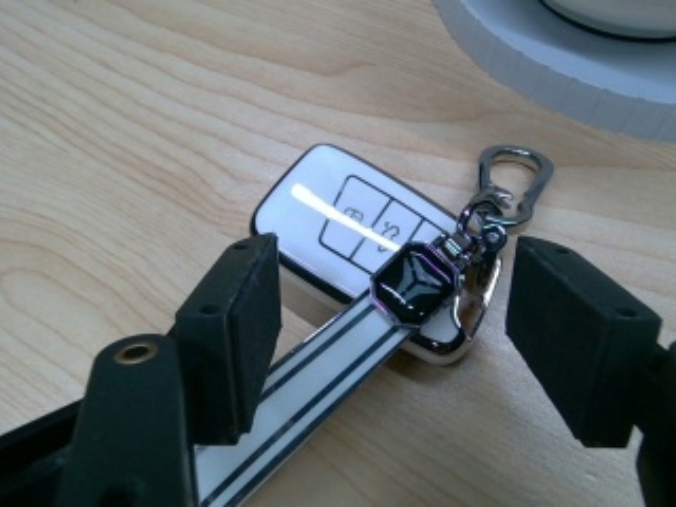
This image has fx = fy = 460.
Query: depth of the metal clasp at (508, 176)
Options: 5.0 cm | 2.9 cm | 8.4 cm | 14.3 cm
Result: 14.3 cm
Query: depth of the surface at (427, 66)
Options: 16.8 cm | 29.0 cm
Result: 16.8 cm
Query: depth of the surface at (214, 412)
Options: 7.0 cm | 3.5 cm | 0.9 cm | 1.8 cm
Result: 7.0 cm
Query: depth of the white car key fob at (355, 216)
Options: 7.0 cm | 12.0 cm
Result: 12.0 cm
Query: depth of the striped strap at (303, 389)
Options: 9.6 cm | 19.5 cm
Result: 9.6 cm
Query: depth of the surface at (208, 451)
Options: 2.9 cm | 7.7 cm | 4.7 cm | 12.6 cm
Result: 7.7 cm
